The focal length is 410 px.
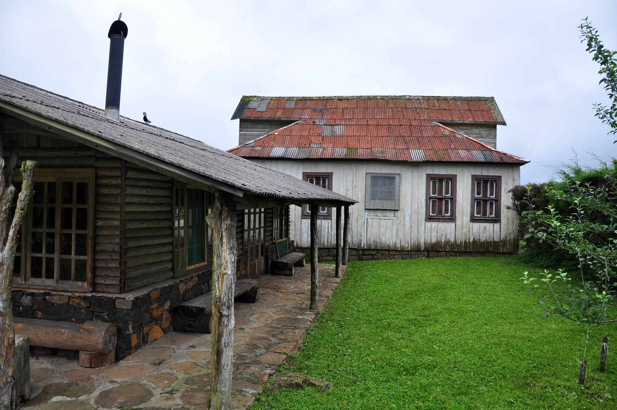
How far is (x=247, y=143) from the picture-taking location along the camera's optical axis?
15258mm

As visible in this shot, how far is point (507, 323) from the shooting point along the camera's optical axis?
24.0 feet

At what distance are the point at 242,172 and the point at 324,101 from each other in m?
13.5

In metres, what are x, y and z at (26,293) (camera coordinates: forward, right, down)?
(5.58, -3.83, 1.20)

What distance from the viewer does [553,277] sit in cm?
1070

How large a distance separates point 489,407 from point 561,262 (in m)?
8.95

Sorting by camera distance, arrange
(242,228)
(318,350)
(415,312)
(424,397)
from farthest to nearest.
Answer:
1. (242,228)
2. (415,312)
3. (318,350)
4. (424,397)

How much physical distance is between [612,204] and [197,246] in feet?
20.3

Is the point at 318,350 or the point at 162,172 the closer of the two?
the point at 162,172

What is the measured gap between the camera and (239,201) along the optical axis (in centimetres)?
408

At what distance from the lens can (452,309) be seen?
8.20 meters

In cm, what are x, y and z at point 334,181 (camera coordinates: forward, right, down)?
(1459, 93, -82)

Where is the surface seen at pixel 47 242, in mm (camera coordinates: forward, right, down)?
(5719, -3629, 517)

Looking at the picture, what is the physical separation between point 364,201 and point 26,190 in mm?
11507

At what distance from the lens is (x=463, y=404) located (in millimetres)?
4441

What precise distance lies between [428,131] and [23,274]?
13.9m

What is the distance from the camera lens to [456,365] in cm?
548

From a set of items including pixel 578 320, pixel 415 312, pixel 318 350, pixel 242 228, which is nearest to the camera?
pixel 578 320

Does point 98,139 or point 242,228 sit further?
point 242,228

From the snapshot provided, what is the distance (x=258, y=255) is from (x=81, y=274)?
5.70m

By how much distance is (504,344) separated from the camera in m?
6.29

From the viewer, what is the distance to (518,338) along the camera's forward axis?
6527mm
